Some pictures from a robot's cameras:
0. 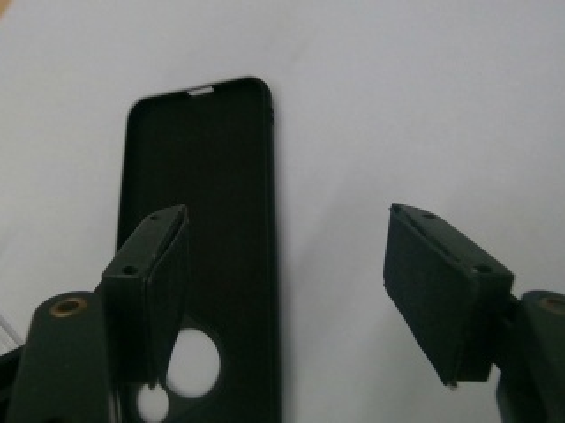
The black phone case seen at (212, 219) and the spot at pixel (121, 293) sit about 11.3 centimetres from each other.
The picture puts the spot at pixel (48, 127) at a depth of 22.0 centimetres.
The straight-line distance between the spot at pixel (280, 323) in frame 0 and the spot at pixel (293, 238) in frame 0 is 3.7 centimetres.
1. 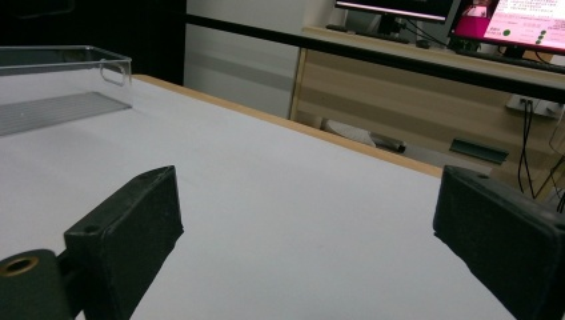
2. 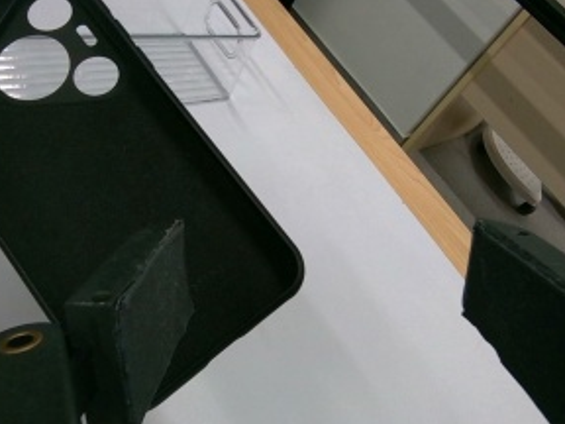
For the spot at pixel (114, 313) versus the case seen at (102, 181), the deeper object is the case seen at (102, 181).
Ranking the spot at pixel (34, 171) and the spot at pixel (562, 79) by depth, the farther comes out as the spot at pixel (562, 79).
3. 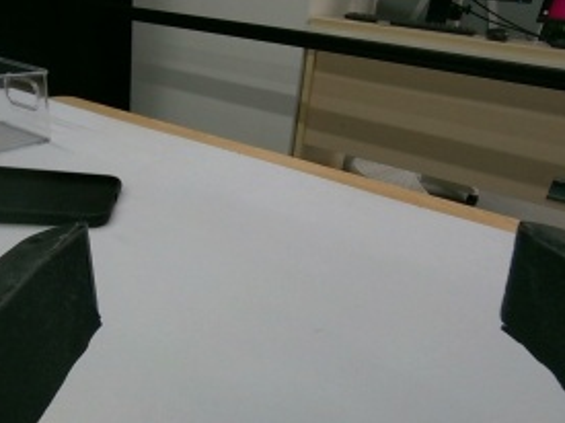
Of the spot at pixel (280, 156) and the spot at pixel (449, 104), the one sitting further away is the spot at pixel (449, 104).
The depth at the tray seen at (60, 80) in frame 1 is 34.5 centimetres.
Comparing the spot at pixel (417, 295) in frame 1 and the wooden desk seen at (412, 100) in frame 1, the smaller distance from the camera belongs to the spot at pixel (417, 295) in frame 1.
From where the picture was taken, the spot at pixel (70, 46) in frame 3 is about 136.2 centimetres away.
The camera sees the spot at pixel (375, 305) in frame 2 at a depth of 34.1 centimetres.
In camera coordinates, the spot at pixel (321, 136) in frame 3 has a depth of 156.7 centimetres.
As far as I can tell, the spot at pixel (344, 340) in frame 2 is 31.0 centimetres from the camera.
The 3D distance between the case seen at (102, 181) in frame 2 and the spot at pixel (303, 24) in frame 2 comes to 176.7 centimetres.
